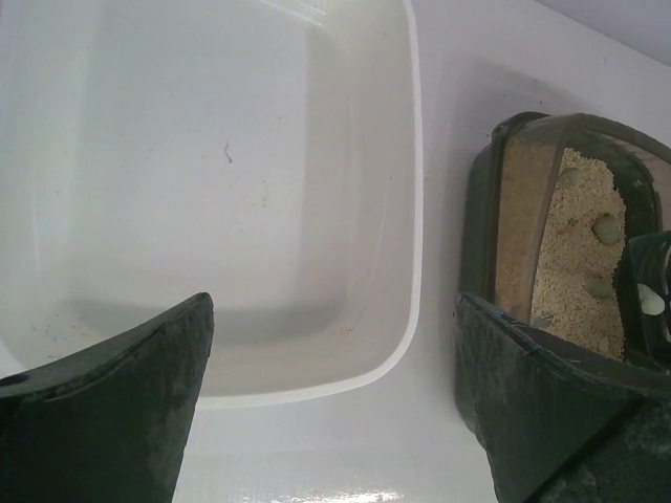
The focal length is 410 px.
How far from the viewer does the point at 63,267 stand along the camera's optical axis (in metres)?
0.29

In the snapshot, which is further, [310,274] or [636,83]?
[636,83]

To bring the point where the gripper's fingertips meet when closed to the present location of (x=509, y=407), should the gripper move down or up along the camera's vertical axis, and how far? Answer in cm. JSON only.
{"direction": "down", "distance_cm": 2.1}

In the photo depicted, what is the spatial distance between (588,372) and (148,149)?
1.087 ft

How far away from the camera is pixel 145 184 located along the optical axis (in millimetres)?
316

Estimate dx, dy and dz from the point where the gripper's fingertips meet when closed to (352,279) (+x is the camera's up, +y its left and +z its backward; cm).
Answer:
(-0.6, -1.5, -22.3)

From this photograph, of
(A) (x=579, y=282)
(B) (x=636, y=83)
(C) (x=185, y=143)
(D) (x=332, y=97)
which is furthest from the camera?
(B) (x=636, y=83)

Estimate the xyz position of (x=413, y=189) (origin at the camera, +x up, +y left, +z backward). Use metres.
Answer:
(0.050, -0.060, -0.325)

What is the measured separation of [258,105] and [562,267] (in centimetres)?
38.6

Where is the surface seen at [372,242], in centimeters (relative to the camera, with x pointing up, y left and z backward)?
(0.9, -3.1, -36.9)

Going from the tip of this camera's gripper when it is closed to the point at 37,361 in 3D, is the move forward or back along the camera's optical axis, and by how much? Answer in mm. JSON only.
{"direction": "forward", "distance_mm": 77}

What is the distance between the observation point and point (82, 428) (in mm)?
73

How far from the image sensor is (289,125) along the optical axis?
371mm

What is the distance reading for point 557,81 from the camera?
20.86 inches

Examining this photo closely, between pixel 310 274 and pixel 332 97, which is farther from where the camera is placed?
pixel 332 97

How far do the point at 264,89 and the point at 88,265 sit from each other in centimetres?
20.7

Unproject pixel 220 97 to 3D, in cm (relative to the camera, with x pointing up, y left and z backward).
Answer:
(13.2, 10.1, -34.9)

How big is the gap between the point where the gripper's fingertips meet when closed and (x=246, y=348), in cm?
20.4

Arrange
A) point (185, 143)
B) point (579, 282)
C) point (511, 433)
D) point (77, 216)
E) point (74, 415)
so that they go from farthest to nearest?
point (579, 282) > point (185, 143) > point (77, 216) > point (511, 433) > point (74, 415)

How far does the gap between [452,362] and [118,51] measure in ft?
1.34

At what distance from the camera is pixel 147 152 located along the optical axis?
0.32 meters

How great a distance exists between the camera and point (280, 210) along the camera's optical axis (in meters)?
0.36

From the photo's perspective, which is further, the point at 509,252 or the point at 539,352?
the point at 509,252

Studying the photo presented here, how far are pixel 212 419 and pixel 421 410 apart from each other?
196 mm

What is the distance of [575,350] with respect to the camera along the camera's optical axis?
0.09m

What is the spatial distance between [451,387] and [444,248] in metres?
0.14

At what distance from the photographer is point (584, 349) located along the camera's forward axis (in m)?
0.09
